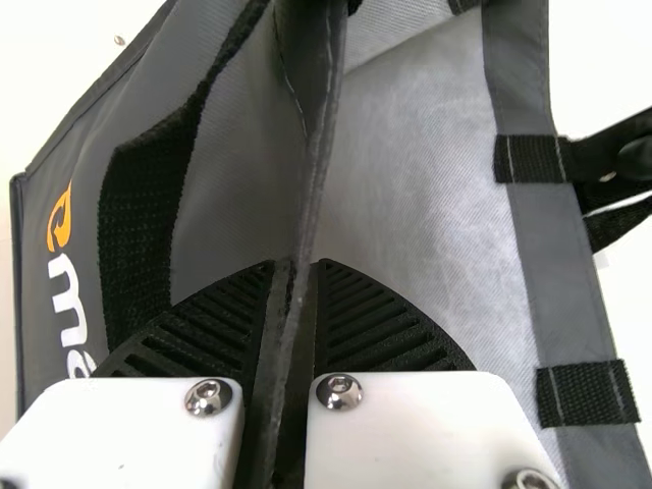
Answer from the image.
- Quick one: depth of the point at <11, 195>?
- About 40 cm.
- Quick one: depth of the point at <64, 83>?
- About 49 cm.
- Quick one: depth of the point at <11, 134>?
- About 44 cm.
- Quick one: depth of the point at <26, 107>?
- About 46 cm.
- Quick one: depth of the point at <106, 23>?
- About 55 cm.
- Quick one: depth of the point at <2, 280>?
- About 39 cm.
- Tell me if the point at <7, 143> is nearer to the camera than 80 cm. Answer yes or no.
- yes
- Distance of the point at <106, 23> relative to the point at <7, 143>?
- Roughly 23 cm.
